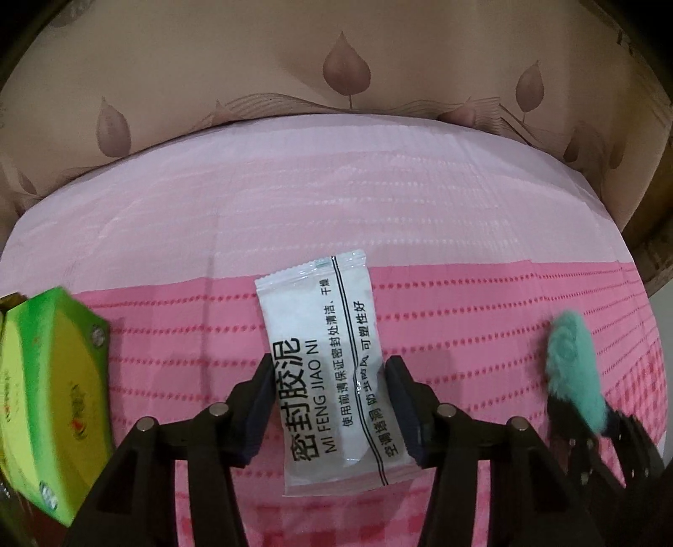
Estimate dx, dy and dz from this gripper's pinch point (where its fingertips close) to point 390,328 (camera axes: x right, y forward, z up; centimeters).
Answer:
(3.2, 0.8, 1.2)

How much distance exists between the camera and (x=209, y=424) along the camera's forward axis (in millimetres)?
66

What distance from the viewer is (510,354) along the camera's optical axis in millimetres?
128

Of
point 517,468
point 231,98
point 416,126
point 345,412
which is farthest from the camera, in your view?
point 416,126

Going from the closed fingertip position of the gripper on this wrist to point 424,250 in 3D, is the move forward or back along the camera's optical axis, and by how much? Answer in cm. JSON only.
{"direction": "forward", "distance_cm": 3.1}

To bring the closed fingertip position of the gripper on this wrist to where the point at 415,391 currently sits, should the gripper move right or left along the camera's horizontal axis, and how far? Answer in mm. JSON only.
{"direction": "right", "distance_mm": 31}

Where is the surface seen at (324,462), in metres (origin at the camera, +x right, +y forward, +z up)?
(-0.003, 0.093, -0.075)

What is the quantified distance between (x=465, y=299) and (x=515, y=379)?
0.201 ft

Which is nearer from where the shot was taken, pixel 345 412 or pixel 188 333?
pixel 345 412

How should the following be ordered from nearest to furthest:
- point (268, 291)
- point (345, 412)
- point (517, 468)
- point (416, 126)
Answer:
point (517, 468) → point (345, 412) → point (268, 291) → point (416, 126)

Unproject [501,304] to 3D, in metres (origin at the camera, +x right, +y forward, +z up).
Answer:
(0.111, 0.144, -0.011)

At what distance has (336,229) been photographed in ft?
0.561

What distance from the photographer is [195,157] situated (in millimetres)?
214

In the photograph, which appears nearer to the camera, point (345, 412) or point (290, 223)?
point (345, 412)

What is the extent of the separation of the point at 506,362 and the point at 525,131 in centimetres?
34.1

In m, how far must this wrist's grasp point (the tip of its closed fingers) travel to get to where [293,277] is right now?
0.045

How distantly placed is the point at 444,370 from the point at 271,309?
0.097 meters

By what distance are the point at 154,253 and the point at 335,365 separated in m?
0.157

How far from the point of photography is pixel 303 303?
0.125 metres

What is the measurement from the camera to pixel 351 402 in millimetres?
104

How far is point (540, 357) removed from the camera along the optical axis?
0.128 metres

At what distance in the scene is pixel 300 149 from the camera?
216mm

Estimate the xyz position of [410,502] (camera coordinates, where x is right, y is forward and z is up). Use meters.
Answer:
(0.039, 0.092, -0.108)

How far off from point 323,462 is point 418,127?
311 mm

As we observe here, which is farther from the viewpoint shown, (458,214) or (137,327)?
(458,214)

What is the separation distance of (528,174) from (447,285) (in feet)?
0.712

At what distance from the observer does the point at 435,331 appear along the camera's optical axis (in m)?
0.137
